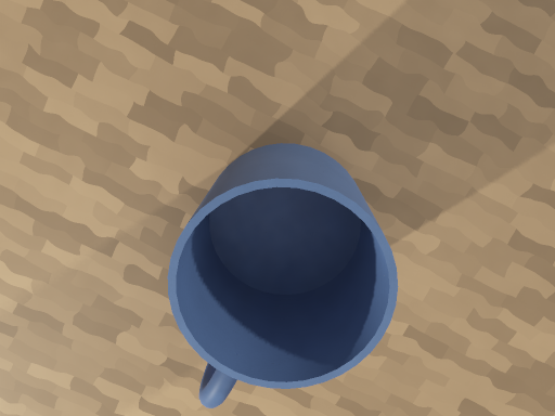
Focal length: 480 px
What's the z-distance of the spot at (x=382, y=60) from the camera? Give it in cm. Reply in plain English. The spot at (x=382, y=60) is at a depth of 22.3 centimeters.
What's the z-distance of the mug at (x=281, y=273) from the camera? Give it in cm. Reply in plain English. The mug at (x=281, y=273) is at a depth of 25.0 centimeters.
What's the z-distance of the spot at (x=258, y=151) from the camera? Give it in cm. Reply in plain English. The spot at (x=258, y=151) is at a depth of 22.5 centimeters.
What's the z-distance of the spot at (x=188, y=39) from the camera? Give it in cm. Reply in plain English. The spot at (x=188, y=39) is at a depth of 22.3 centimeters.
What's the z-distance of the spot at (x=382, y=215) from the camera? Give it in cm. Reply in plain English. The spot at (x=382, y=215) is at a depth of 24.4 centimeters.
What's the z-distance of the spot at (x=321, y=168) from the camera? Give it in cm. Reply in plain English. The spot at (x=321, y=168) is at a depth of 19.1 centimeters.
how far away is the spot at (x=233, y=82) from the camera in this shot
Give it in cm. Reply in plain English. Seen from the camera, the spot at (x=233, y=82) lies at a depth of 22.8 centimeters.
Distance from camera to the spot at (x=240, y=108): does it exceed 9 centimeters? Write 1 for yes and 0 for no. 1
